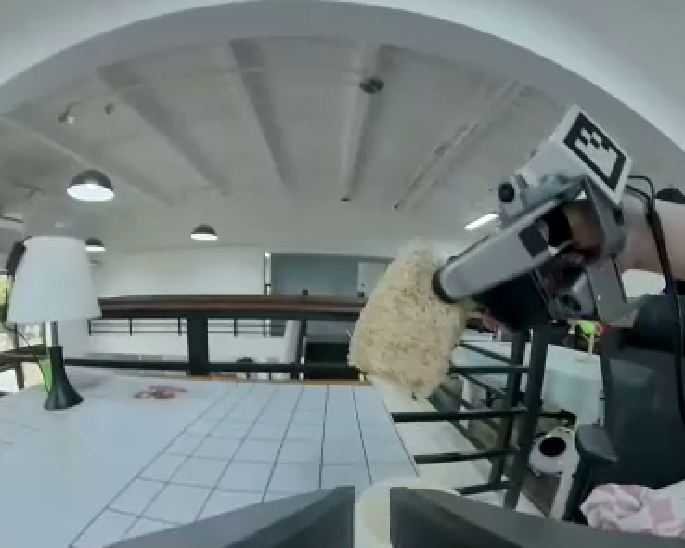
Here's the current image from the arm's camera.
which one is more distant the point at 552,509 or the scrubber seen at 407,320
The point at 552,509, I'd say.
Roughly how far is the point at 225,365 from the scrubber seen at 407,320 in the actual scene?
It's about 0.88 metres.
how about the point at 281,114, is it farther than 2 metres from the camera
Yes.
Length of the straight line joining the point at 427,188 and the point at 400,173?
roughly 0.62 metres
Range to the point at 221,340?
About 5.83 metres from the camera.
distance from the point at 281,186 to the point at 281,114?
It's about 2.20 metres.
